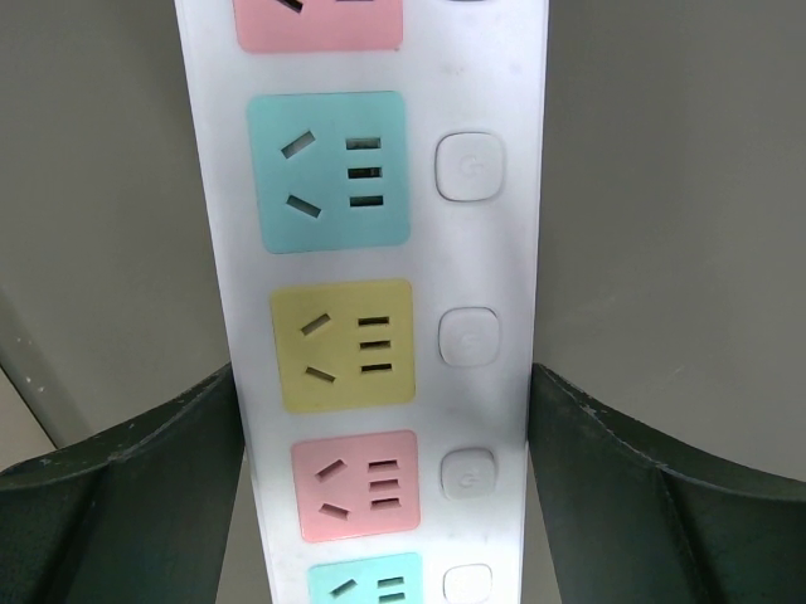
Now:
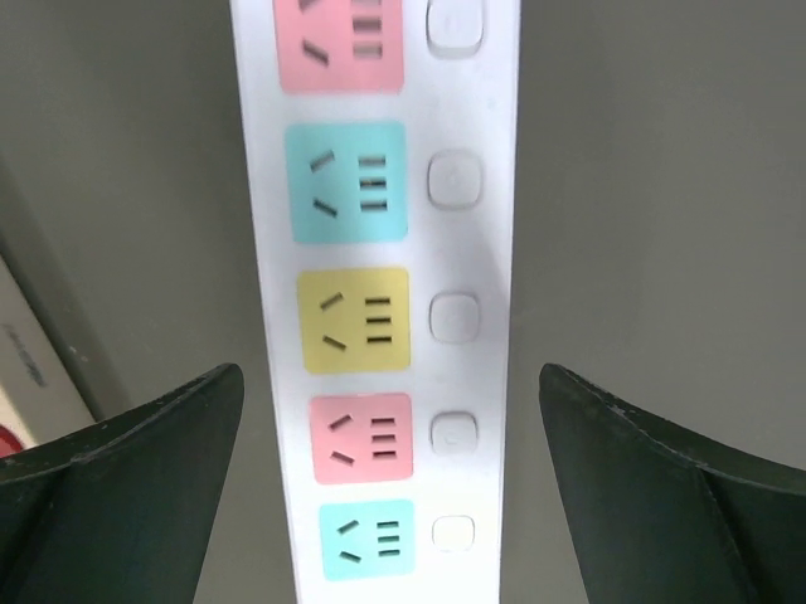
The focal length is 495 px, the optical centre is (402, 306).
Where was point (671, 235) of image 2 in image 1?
[713, 243]
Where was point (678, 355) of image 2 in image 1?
[725, 385]
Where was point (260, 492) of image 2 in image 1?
[248, 531]
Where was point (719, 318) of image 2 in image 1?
[780, 341]
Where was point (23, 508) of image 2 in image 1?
on the gripper
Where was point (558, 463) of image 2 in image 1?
on the gripper
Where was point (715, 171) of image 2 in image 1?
[772, 160]
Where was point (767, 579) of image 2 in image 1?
on the gripper
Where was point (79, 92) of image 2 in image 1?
[17, 115]
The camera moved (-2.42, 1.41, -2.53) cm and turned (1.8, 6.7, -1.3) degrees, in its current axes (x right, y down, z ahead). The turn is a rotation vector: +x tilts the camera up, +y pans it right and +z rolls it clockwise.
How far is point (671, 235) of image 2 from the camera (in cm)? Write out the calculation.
In image 1: (713, 243)
Lens distortion: small
Without the rotation = (713, 243) rotated by (-1.8, -6.7, 1.3) degrees = (638, 268)
Shift in x = 638 - 671 = -33 px
Pixels from centre = 638 - 402 = 236 px
Depth = (focal length * move right - pixels from centre * move ahead) / shift = (495 * (-2.42) - 236 * (-2.53)) / (-33) = (-1197.9 - (-597.08)) / (-33) = -600.82 / (-33) = 18.2 cm
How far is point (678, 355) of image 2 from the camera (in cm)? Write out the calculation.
In image 1: (725, 385)
Lens distortion: small
Without the rotation = (725, 385) rotated by (-1.8, -6.7, 1.3) degrees = (648, 402)
Shift in y = 402 - 355 = 47 px
Pixels from centre = 402 - 306 = 96 px
Depth = (focal length * move down - pixels from centre * move ahead) / shift = (495 * 1.41 - 96 * (-2.53)) / 47 = (697.95 - (-242.88)) / 47 = 940.83 / 47 = 20.0 cm
